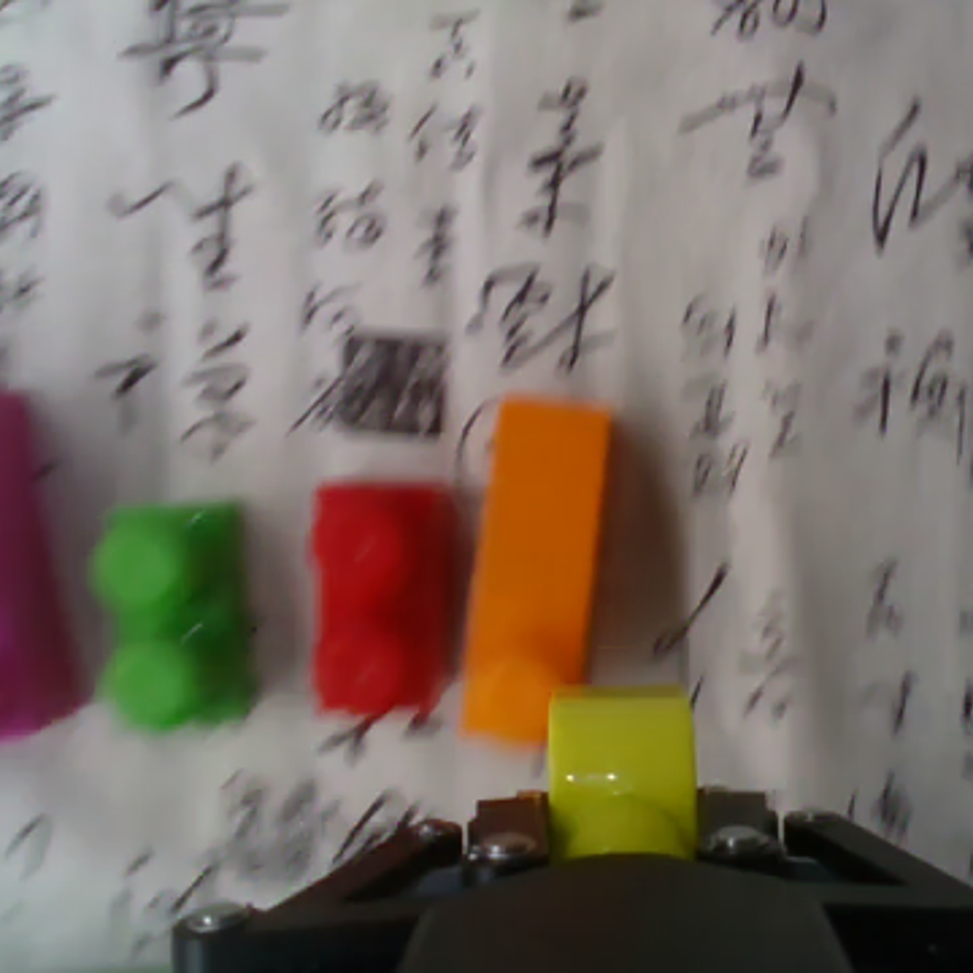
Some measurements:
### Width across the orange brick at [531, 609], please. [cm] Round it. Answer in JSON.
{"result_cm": 3}

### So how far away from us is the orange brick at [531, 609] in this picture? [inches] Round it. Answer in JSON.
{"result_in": 12}

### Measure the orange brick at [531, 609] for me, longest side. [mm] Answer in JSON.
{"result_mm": 92}

